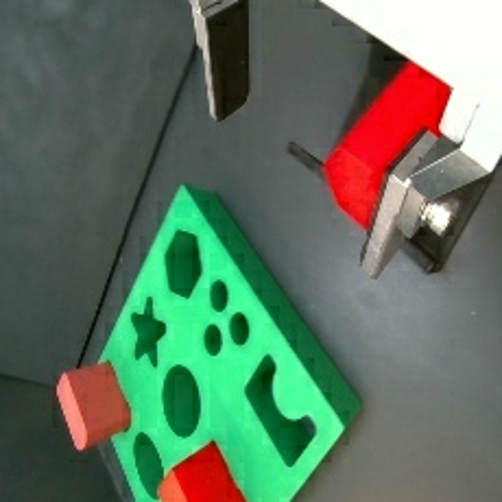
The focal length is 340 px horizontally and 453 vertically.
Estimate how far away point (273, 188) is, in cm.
35.1
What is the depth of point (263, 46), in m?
0.365
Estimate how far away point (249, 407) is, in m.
0.296
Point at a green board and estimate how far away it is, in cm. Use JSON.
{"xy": [204, 348], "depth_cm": 32.4}
